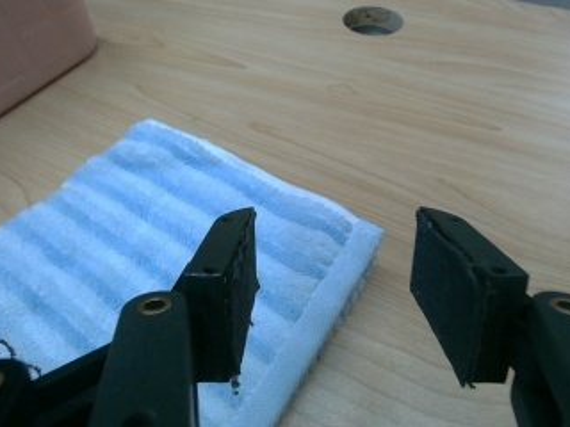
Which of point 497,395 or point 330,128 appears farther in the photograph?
point 330,128

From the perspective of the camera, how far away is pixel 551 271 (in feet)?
0.557

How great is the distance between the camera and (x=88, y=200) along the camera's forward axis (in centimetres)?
18.5

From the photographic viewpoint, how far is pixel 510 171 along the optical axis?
0.679 feet

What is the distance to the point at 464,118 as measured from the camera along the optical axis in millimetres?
236

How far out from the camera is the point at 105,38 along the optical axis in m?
0.310

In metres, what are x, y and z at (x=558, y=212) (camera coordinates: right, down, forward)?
(0.139, 0.000, 0.189)

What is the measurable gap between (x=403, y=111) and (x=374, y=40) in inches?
3.43

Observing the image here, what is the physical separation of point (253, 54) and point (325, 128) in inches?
3.84

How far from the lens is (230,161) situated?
193mm

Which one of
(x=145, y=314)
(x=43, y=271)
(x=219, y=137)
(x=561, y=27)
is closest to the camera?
(x=145, y=314)

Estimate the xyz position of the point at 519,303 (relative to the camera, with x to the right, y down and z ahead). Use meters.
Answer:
(0.042, 0.016, 0.067)

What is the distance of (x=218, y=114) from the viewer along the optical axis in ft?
0.808

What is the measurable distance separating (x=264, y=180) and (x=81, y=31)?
195mm

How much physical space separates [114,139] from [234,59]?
0.106m

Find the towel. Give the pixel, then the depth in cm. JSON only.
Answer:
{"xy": [146, 232], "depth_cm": 17.4}

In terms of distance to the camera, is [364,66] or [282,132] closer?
[282,132]

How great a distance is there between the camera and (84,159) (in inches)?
8.92
